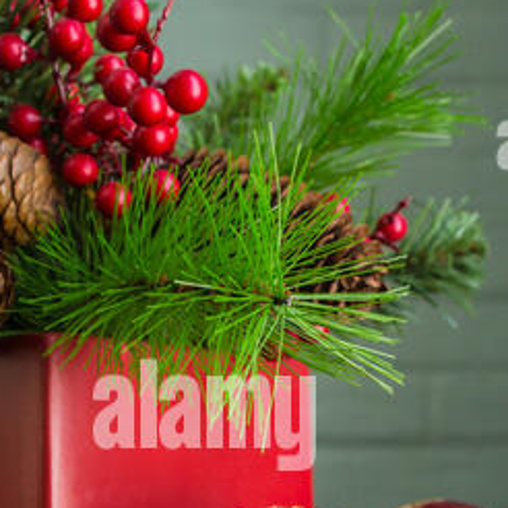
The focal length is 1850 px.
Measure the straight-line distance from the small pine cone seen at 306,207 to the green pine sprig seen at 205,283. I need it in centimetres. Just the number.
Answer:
6.3
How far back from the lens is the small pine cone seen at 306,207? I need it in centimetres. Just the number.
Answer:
55.7
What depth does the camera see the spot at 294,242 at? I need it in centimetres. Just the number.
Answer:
51.3
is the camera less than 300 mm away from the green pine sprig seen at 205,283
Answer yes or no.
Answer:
No
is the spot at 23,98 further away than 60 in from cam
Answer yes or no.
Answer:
No
